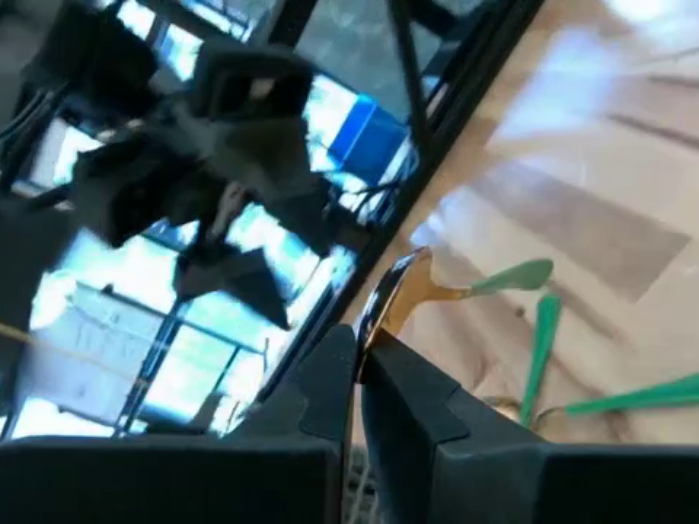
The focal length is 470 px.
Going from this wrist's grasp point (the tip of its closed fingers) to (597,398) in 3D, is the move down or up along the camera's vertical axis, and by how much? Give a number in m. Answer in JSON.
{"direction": "down", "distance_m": 0.055}

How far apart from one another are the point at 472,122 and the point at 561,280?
0.296m

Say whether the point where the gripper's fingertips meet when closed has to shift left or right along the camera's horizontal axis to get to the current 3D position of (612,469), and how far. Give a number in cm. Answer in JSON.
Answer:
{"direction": "right", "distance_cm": 1.7}

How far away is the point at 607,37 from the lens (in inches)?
16.01

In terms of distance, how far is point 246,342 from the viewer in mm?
3469

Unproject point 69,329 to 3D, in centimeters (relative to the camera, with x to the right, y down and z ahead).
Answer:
(-195.4, 47.2, 312.2)

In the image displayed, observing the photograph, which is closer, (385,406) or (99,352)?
(385,406)

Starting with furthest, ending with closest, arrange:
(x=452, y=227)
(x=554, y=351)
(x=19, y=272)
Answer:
1. (x=19, y=272)
2. (x=452, y=227)
3. (x=554, y=351)

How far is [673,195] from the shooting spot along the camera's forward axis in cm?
28.4

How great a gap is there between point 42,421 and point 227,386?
53.92 inches

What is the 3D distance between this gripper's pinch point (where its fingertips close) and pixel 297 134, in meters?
0.175

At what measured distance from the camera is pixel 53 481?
33 millimetres

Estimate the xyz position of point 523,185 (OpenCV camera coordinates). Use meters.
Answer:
(0.149, -0.066, 0.420)

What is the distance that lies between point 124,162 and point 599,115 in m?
0.341

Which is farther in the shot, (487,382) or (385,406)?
(487,382)

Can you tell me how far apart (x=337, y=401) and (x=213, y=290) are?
0.246m

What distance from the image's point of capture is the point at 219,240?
0.301 meters

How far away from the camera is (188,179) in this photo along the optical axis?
0.901 feet

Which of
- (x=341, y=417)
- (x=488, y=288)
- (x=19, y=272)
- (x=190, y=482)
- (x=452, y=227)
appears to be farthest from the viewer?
(x=19, y=272)

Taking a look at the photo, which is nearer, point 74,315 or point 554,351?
point 554,351

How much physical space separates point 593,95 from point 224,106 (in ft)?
1.006

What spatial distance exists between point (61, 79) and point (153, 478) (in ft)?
0.927

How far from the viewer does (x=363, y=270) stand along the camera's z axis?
0.642 meters

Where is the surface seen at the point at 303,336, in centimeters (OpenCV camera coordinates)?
(-7.1, 11.4, 71.5)

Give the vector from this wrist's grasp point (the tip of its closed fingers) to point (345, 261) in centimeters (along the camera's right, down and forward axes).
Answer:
(-0.9, -2.1, 57.1)

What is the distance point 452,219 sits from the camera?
1.672 feet

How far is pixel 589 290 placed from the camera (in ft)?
1.007
